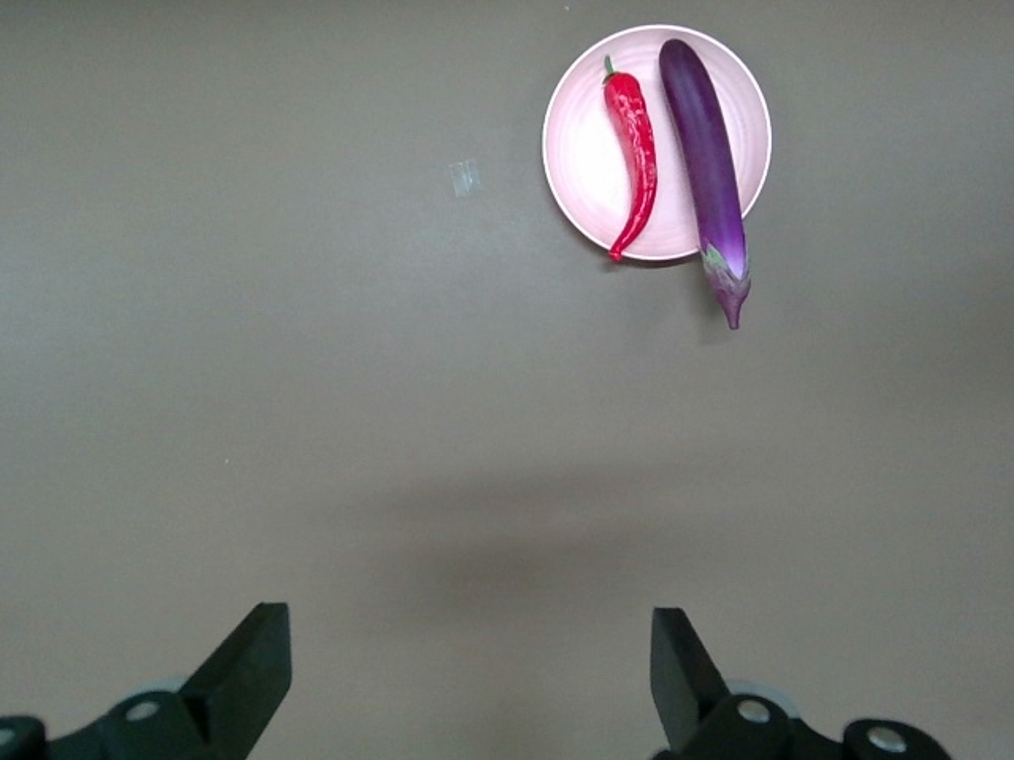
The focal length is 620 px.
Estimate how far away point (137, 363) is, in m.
0.573
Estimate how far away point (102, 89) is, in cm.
54.9
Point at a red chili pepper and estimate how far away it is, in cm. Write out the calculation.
Pixel: (625, 102)
Edge pixels: (628, 74), (634, 240)
Size in the image = √((634 - 628)² + (240 - 74)²) = 166 px
Real size ≈ 14.0 cm
Distance from the camera = focal length × real size / size in the image = 620 × 14.0 / 166 = 52.3 cm
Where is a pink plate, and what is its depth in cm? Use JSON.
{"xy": [582, 157], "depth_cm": 54.5}
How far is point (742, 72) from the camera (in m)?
0.520
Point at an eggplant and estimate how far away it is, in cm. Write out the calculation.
Pixel: (694, 110)
Edge pixels: (679, 39), (740, 310)
Size in the image = √((740 - 679)² + (310 - 39)²) = 278 px
Real size ≈ 23.6 cm
Distance from the camera = focal length × real size / size in the image = 620 × 23.6 / 278 = 52.6 cm
